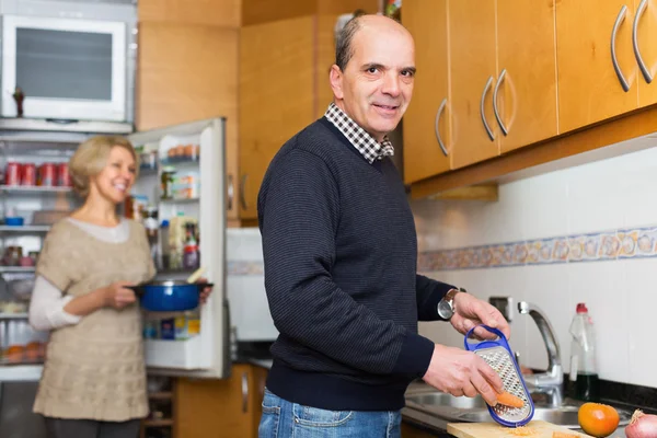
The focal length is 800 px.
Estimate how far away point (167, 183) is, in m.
3.457
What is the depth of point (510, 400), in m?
1.395
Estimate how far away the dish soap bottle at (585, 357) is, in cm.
201.0
